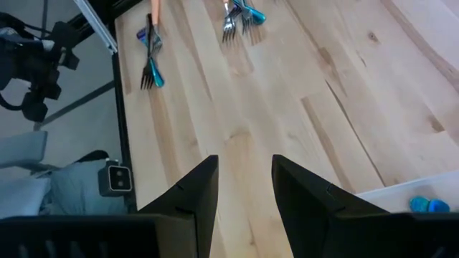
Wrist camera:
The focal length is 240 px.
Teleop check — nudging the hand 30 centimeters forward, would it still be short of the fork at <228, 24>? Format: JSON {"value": true}
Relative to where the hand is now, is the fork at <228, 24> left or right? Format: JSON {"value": "left"}
